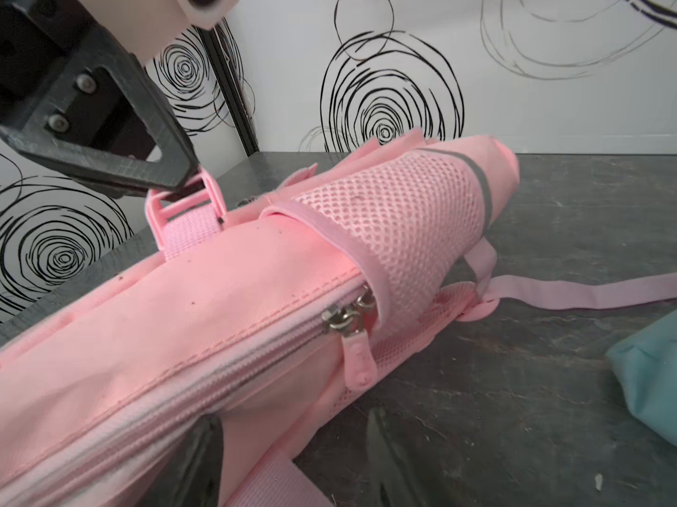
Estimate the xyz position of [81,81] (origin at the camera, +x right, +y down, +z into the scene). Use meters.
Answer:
(-0.115, -0.072, 0.124)

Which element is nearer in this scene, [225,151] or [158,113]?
[158,113]

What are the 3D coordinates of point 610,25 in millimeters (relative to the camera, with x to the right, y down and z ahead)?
(312, -250, 414)

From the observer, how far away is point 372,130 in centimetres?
67.3

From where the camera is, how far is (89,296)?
11.0 centimetres

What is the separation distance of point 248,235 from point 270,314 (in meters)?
0.034

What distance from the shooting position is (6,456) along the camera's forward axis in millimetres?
79

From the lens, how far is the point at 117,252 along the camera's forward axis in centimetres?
59.2

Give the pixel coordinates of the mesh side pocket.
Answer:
(403, 211)

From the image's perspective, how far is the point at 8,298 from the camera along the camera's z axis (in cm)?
53.7

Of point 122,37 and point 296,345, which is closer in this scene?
point 296,345

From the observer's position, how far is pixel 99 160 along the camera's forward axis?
0.413 ft

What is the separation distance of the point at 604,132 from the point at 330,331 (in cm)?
52.8

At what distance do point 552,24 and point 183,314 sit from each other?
550mm

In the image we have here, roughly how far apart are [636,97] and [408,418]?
1.519 feet

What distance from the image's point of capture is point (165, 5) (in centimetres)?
15.4

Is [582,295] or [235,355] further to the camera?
[582,295]

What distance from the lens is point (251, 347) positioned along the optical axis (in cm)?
9.7
